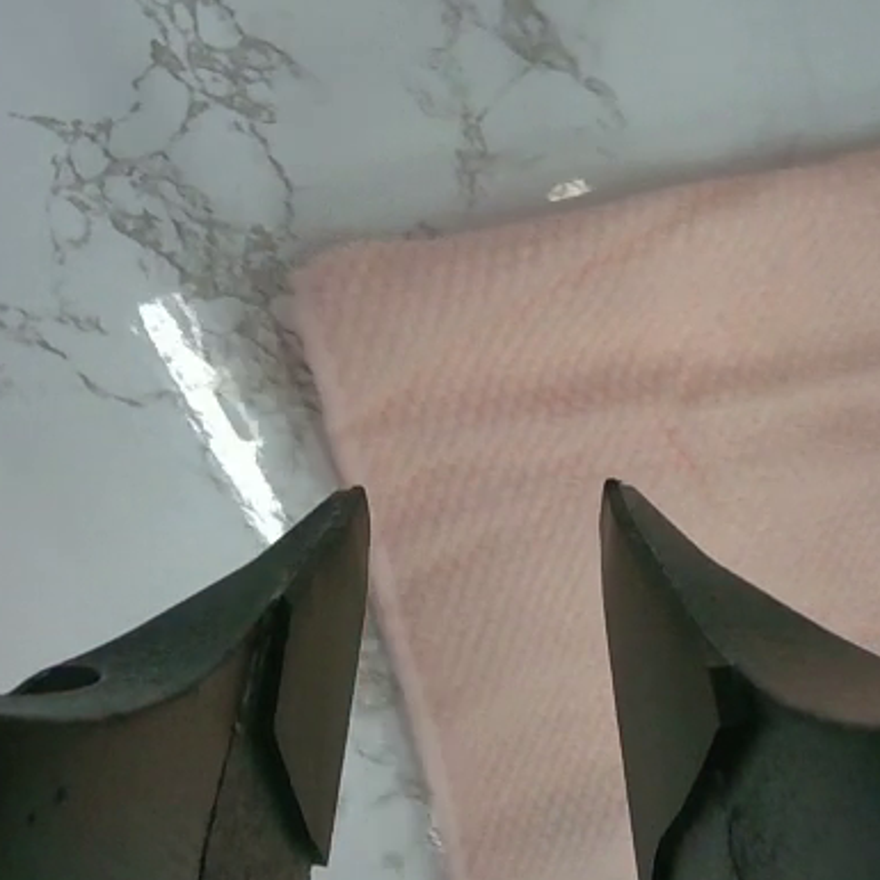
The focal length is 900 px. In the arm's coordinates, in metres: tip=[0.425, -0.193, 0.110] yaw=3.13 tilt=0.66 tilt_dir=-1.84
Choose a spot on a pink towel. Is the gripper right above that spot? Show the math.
Pink towel: at (856, 362)
Where the gripper would land: (411, 367)
Gap right in the picture: about 0.137 m
Gap up in the picture: about -0.005 m
Picture right, in the arm's axes = (cos(yaw), sin(yaw)) = (cos(3.13), sin(3.13)) = (-1.000, 0.012)
Picture up, in the arm's axes = (-sin(yaw), cos(yaw)) = (-0.012, -1.000)
Move = gap right * picture right + gap up * picture up = 0.137 * (-1.000, 0.012) + (-0.005) * (-0.012, -1.000) = (-0.137, 0.007) m
Goal = tip + move = (0.425, -0.193) + (-0.137, 0.007) = (0.288, -0.186) m
Distance to move = sqrt((-0.137)^2 + 0.007^2) = 0.137 m
Lined up (within 0.02 m)? 0.137 >= 0.02, so no
